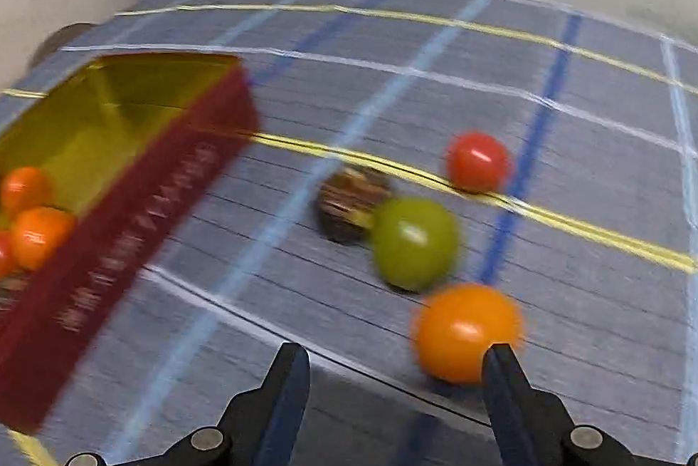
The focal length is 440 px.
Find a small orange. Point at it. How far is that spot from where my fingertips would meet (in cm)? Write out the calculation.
Where the fingertips would meet: pixel (396, 361), depth ≈ 12.9 cm
Small orange: pixel (462, 321), depth ≈ 13.8 cm
Ahead = object depth − fingertip depth = 13.8 − 12.9 = 0.9 cm
Right of the fingertips ≈ 2.1 cm
Down from the fingertips ≈ -1.0 cm
Distance = √(ahead² + right² + down²) = √(0.9² + 2.1² + (-1.0)²) = 2.5 cm
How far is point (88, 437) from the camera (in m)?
0.138
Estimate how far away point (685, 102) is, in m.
0.285
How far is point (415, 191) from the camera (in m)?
0.221
